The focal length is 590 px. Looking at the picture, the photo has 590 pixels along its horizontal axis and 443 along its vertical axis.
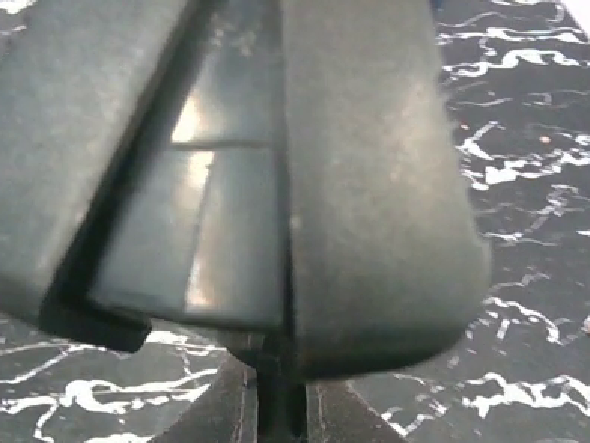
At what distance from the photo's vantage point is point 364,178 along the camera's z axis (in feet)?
0.190

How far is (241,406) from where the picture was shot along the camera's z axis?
0.097m

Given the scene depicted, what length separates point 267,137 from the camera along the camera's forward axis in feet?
0.204

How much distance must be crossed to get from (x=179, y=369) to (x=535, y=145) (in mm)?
365

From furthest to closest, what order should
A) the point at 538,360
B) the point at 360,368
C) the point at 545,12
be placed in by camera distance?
1. the point at 545,12
2. the point at 538,360
3. the point at 360,368

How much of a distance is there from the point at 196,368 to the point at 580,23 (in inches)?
22.18

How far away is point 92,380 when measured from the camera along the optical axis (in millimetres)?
359

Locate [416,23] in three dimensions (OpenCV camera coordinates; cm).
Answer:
(1.2, -2.0, 6.3)

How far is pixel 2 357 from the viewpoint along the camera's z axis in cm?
36.4

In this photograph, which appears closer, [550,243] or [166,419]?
[166,419]

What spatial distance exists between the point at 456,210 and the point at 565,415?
37.3cm

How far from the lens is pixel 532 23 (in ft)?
2.134

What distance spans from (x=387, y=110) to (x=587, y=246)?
1.506 feet

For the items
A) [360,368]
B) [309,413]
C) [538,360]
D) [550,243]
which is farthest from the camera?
[550,243]

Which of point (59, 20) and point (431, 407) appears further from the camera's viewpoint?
point (431, 407)

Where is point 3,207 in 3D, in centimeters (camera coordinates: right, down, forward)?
(-2.8, -0.1, 5.6)

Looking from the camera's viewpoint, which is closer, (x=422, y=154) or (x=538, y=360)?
(x=422, y=154)

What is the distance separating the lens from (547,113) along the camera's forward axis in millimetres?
559

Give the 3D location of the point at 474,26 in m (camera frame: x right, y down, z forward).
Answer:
(0.188, -0.203, 0.637)

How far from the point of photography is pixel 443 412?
1.198 feet

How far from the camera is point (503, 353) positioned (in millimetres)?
396

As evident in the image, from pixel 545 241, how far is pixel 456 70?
0.687ft

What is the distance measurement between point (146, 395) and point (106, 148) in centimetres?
32.8
